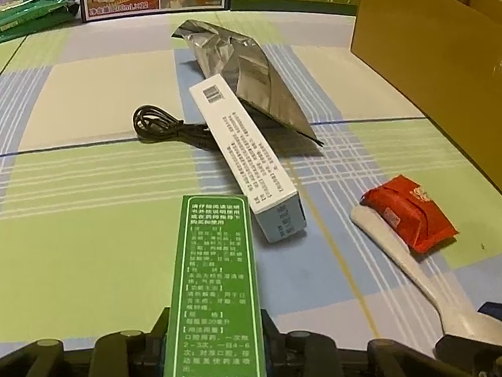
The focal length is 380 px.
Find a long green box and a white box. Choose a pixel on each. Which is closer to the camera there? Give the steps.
Long green box: at (214, 300), depth: about 12.4 cm
White box: at (246, 152), depth: about 22.0 cm
Compare the depths: 12.4 < 22.0
Closer: long green box
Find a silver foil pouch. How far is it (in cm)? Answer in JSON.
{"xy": [250, 76], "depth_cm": 26.7}
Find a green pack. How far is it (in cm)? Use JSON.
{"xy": [15, 16], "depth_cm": 43.9}
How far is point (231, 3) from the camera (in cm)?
52.1
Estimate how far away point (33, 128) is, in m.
0.310
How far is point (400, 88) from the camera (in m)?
0.376
